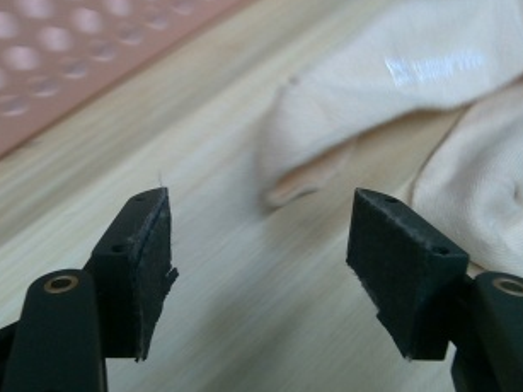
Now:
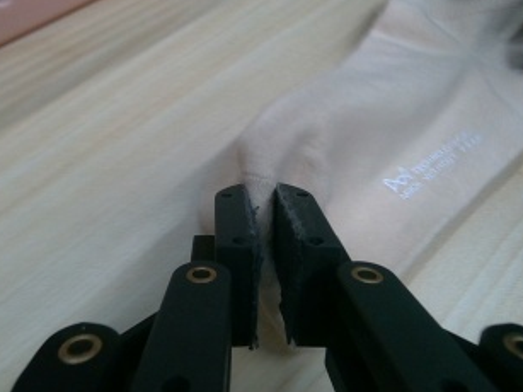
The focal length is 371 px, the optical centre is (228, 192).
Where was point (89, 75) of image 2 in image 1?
[253, 65]
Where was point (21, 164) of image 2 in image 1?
[209, 141]
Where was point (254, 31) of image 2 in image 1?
hidden
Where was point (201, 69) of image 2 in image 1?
hidden
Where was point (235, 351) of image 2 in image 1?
hidden
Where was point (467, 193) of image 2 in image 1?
out of view
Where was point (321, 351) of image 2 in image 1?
out of view
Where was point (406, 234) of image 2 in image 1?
out of view
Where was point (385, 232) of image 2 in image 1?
out of view
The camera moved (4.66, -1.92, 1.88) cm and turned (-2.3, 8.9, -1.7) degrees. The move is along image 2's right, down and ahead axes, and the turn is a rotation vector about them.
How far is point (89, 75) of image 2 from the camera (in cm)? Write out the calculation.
Same point in image 1: (253, 65)
Lens distortion: small
Corrected for the turn = (253, 65) rotated by (2.3, -8.9, 1.7) degrees = (199, 48)
Parallax in x = 199 - 89 = 110 px
Pixels from centre = 199 - 228 = -29 px
Depth = (focal length * move right - pixels from centre * move ahead) / parallax = (371 * 4.66 - (-29) * 1.88) / 110 = (1728.86 - (-54.52)) / 110 = 1783.38 / 110 = 16.2 cm
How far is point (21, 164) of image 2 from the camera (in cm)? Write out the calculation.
Same point in image 1: (209, 141)
Lens distortion: small
Corrected for the turn = (209, 141) rotated by (2.3, -8.9, 1.7) degrees = (152, 123)
Parallax in x = 152 - 21 = 131 px
Pixels from centre = 152 - 228 = -76 px
Depth = (focal length * move right - pixels from centre * move ahead) / parallax = (371 * 4.66 - (-76) * 1.88) / 131 = (1728.86 - (-142.88)) / 131 = 1871.74 / 131 = 14.3 cm
